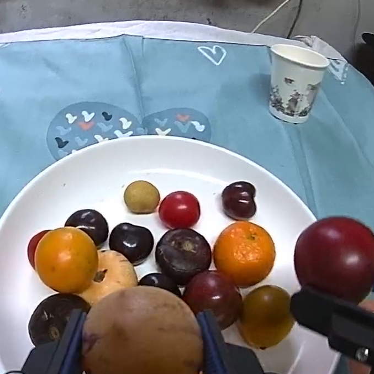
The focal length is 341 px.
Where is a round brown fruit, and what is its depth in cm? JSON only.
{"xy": [143, 346], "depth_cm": 9.4}
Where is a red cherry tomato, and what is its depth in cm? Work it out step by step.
Location: (180, 208)
Opposite edges: (157, 210), (200, 208)
Span in pixels = √((200 - 157)² + (210 - 208)²) = 43 px
Actual span ≈ 3.2 cm
Distance from the camera = focal length × actual span / span in pixels = 341 × 3.2 / 43 = 25.4 cm
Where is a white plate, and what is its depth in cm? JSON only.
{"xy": [19, 234], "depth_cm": 23.2}
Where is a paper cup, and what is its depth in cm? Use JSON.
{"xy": [297, 84], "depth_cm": 32.6}
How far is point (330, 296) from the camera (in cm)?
11.3
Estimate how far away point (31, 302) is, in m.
0.22
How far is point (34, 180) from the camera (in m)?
0.25
